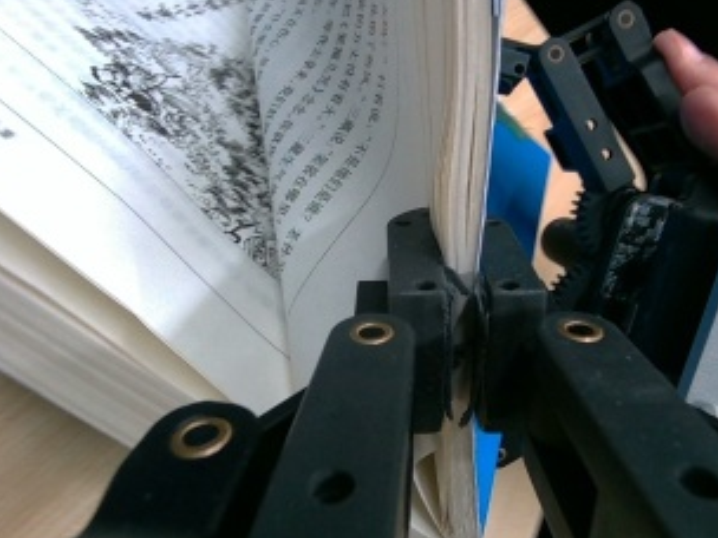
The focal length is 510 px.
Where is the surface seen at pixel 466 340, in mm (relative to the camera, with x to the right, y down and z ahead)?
(20, 14, 95)

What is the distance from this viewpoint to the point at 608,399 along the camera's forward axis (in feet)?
0.199

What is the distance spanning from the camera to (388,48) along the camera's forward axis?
0.484 feet

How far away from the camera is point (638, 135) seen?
16.3cm

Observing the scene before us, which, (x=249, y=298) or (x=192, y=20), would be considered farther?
(x=192, y=20)

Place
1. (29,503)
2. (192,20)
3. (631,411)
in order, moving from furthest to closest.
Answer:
(192,20)
(29,503)
(631,411)

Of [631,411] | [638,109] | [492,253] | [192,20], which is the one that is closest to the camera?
[631,411]

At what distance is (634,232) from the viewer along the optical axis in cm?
14.8

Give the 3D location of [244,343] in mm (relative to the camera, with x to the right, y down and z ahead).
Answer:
(-38, 25, 176)

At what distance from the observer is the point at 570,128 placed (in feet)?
0.508

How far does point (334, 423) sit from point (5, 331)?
120 mm

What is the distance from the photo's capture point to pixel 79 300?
152 mm

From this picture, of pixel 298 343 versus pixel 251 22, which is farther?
pixel 251 22

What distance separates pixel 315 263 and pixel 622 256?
97mm

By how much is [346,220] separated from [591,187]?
0.080 meters

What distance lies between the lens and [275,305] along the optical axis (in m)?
0.187

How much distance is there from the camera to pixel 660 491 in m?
0.047

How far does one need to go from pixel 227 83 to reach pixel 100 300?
10.3 cm

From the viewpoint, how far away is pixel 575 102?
152 millimetres

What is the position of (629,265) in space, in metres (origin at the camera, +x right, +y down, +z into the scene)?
(0.083, -0.001, 0.149)

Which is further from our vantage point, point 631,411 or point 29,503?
point 29,503
